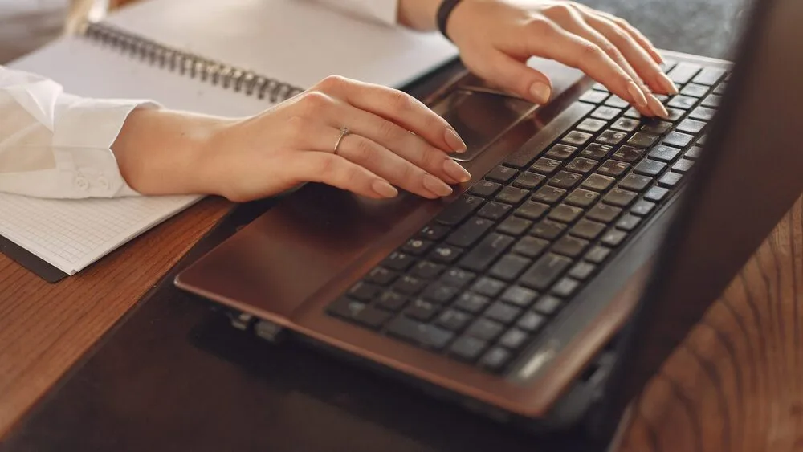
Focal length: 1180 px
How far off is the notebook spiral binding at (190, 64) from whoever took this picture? Close to 96.4 cm.
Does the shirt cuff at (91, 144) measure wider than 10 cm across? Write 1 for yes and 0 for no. 0
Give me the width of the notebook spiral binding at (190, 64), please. Best guess: 1.7 cm.
